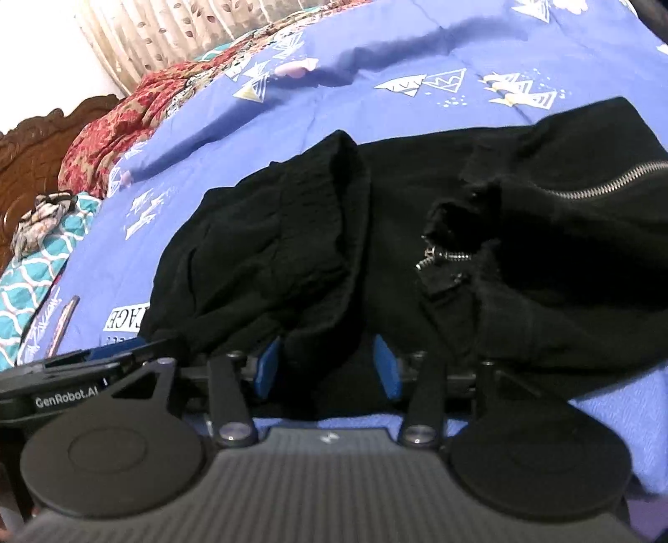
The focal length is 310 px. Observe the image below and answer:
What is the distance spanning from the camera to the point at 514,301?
0.356 ft

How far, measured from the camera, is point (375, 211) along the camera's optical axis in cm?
19.4

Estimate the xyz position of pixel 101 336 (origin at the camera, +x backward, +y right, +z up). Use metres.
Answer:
(-0.288, -0.261, -0.080)

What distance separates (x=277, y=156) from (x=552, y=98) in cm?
34.1

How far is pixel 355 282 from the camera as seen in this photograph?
0.552ft

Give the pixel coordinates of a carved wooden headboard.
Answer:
(37, 154)

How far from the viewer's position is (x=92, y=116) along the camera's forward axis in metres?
1.03

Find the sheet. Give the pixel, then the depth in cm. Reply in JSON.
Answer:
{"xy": [375, 70], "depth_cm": 45.6}

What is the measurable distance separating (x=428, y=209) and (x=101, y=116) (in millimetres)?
1612

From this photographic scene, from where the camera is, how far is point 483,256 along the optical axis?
12.2 cm

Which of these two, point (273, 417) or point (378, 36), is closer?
point (273, 417)

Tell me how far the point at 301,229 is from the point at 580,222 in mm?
145

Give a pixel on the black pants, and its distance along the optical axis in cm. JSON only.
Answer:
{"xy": [292, 233], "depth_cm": 18.1}

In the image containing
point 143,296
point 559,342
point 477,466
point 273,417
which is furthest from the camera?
point 143,296

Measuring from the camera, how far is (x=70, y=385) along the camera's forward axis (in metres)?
0.10

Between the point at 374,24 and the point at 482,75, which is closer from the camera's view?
the point at 482,75

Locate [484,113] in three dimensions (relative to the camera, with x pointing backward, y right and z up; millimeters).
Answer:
(-251, 156, 152)

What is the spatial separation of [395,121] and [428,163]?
14.1 centimetres

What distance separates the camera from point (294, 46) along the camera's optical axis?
513mm

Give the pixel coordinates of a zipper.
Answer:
[604,188]

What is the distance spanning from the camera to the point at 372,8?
457mm
